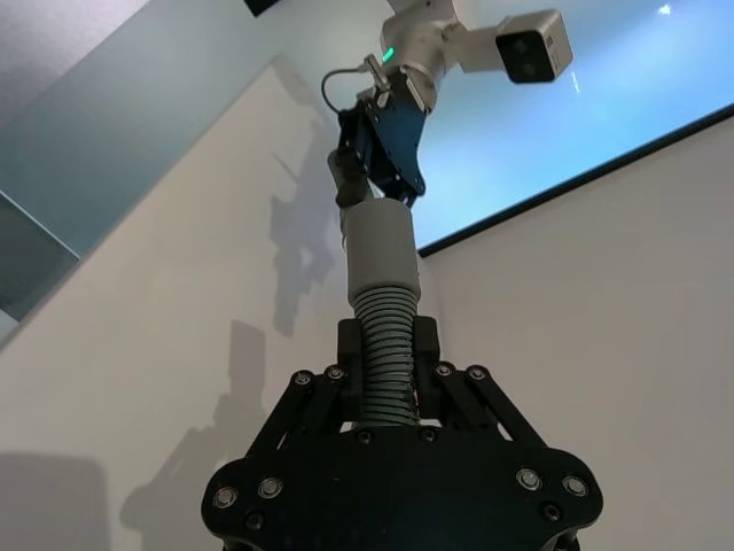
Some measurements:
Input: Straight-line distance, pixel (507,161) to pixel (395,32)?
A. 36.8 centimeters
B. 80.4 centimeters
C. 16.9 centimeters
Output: B
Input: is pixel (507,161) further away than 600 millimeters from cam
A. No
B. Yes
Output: B
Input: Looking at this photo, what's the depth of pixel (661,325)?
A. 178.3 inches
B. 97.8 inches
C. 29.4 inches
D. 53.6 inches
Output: C
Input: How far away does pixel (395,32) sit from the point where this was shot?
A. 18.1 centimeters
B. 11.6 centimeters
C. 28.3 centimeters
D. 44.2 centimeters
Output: D
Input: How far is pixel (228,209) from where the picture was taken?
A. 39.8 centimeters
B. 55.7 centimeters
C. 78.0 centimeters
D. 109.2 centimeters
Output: A
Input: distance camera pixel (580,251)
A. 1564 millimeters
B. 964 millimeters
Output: B
